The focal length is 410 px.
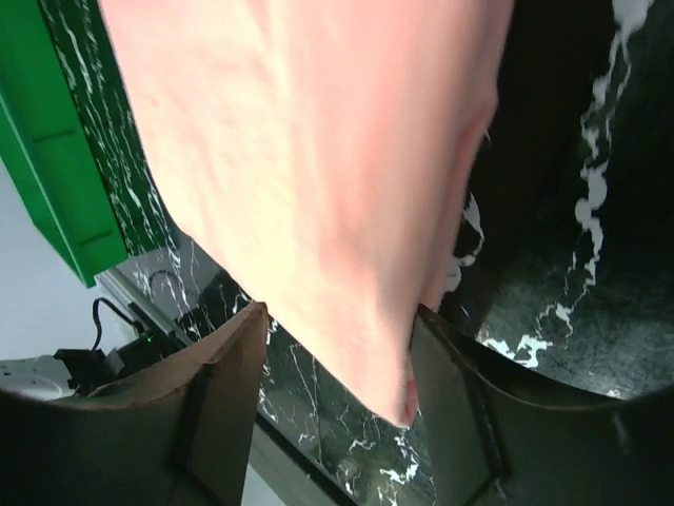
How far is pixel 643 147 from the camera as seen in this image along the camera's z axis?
4.14 inches

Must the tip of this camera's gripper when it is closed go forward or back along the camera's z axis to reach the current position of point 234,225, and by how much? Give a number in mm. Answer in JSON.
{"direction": "forward", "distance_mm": 68}

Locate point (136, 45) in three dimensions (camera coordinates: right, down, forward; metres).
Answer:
(-0.108, -0.112, 0.215)

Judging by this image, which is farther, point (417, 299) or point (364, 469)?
point (364, 469)

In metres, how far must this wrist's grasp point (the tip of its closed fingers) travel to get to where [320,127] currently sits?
0.067

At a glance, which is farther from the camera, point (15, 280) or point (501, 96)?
point (15, 280)

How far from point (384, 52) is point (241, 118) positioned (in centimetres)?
8.4

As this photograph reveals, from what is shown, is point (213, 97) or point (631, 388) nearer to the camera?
point (631, 388)

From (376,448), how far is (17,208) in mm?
703

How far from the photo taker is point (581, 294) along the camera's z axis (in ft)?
0.436

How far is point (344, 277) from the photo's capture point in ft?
0.547

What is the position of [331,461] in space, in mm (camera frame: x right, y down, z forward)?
(-8, 170, 344)

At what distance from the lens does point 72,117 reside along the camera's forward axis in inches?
17.03

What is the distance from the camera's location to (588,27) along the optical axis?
4.06 inches

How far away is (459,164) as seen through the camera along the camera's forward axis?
0.408 feet

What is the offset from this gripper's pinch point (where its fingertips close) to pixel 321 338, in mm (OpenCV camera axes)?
(-7, 19, 46)

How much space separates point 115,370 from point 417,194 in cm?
56.0

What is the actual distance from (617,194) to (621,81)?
3.0 cm

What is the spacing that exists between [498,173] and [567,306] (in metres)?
0.050

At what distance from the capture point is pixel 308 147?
0.159 meters

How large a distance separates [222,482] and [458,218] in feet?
0.351

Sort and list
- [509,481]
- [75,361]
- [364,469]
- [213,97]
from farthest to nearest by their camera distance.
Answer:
[75,361] > [364,469] > [213,97] > [509,481]

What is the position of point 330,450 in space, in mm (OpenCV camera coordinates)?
(-9, 158, 336)

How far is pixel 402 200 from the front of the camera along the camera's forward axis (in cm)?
13.0

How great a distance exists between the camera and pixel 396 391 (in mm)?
164

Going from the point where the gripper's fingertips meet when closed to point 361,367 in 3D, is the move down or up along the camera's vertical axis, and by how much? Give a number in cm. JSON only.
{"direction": "down", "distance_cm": 2.8}

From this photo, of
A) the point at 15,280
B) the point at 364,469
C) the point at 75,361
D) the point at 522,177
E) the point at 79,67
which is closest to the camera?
the point at 522,177
